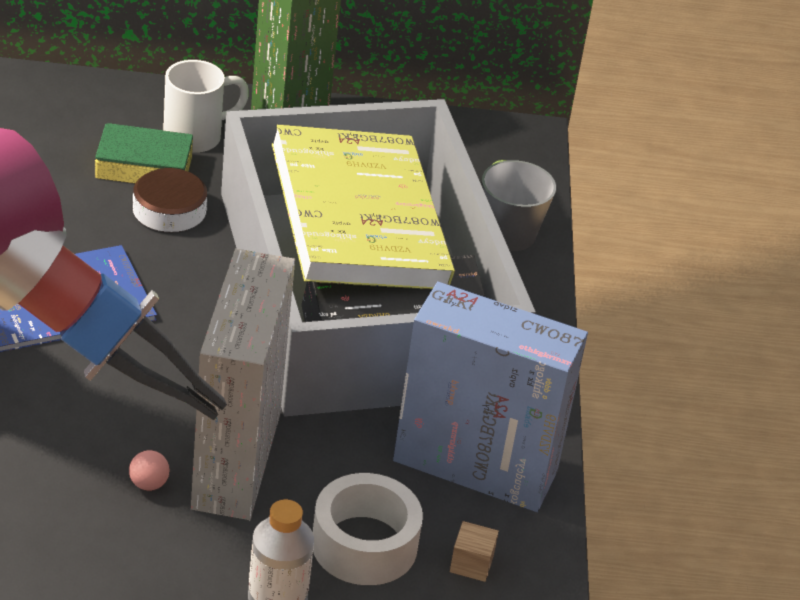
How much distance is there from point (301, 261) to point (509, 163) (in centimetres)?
34.5

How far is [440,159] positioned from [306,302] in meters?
0.284

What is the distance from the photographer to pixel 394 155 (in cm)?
236.1

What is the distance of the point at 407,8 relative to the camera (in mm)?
2618

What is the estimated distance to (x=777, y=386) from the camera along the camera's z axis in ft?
11.635

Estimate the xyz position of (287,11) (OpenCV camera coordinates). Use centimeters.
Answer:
(-13.2, -33.7, 243.5)

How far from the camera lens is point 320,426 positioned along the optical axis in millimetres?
2187

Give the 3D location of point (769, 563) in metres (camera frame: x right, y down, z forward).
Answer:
(0.574, 0.409, 3.232)

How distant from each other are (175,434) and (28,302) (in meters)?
0.535

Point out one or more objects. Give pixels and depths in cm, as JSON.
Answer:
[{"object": "bottle", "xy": [281, 555], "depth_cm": 192.8}]

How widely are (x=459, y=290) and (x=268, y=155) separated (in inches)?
17.52

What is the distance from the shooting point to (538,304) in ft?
7.789

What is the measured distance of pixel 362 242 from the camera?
7.306ft

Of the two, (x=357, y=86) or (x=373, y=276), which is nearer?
(x=373, y=276)

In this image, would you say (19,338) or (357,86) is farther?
(357,86)

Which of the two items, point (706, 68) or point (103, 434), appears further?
point (706, 68)

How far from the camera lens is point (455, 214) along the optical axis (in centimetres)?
239.6

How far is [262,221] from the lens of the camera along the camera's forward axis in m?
2.243
